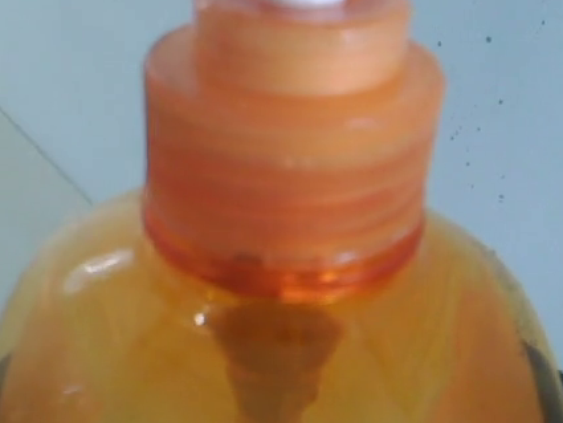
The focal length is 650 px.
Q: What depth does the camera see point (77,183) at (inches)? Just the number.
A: 29.2
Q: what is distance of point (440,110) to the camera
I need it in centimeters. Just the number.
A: 45.1
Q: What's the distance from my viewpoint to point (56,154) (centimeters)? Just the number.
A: 75.7
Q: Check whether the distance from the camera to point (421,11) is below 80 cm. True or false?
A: true
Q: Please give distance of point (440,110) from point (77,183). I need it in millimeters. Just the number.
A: 450
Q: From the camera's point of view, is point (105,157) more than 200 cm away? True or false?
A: false
